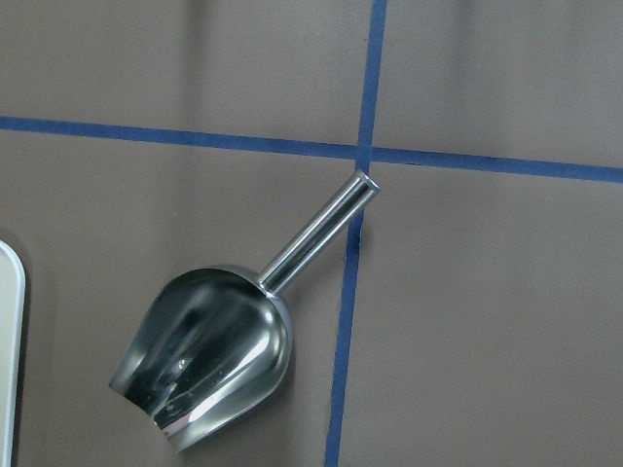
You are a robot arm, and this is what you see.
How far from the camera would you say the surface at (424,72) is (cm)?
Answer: Roughly 31.3 centimeters
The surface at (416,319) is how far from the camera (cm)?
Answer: Roughly 31.9 centimeters
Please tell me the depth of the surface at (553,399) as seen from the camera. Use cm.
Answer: Roughly 31.3 centimeters
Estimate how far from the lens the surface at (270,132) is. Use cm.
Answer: Roughly 32.4 centimeters
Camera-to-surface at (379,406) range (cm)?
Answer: Roughly 32.3 centimeters
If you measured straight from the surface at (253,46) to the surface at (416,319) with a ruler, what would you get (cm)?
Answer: Roughly 22.7 centimeters
